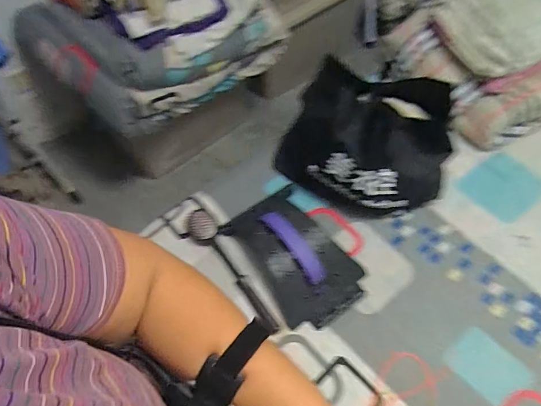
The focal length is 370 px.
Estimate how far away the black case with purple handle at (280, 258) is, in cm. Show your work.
Edges: (256, 203), (339, 316)
Actual span ≈ 32.9 cm
Span in the image = √((339 - 256)² + (316 - 203)²) = 140 px
Distance from the camera = focal length × actual span / span in the image = 370 × 32.9 / 140 = 87.0 cm
